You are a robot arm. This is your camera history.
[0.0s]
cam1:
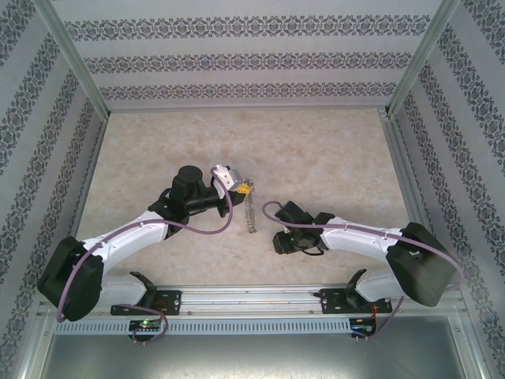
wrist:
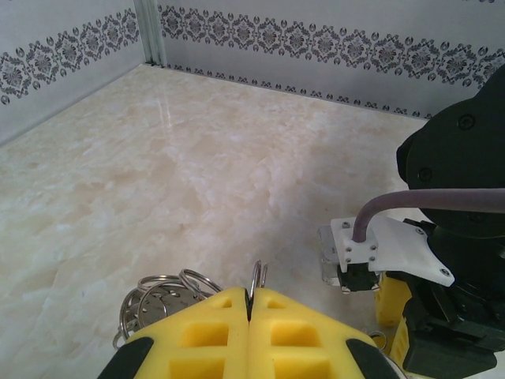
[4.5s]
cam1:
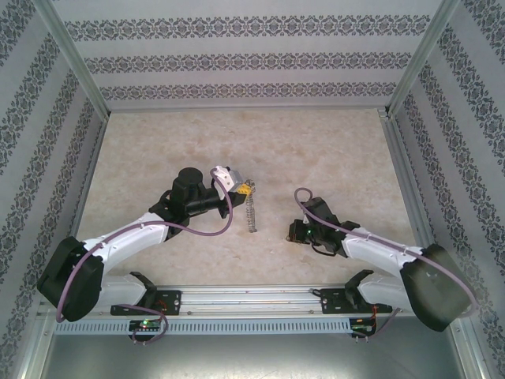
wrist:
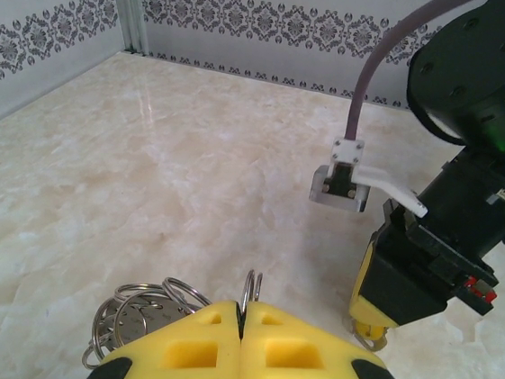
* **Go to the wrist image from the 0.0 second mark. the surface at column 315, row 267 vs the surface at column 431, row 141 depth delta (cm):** 18.7
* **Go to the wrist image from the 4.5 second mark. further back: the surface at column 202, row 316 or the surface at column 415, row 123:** surface at column 415, row 123
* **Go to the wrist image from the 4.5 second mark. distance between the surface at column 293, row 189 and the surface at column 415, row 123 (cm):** 25.3
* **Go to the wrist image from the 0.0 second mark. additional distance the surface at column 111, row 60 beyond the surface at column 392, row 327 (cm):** 39.6
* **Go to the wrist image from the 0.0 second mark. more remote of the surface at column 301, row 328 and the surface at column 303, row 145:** surface at column 303, row 145
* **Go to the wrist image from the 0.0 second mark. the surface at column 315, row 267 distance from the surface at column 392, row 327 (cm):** 8.7
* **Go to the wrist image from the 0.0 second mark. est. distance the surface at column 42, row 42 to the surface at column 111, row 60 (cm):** 15.9
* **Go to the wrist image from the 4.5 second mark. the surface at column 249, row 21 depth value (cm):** 67.4
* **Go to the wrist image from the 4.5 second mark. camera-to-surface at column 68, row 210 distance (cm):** 38.3
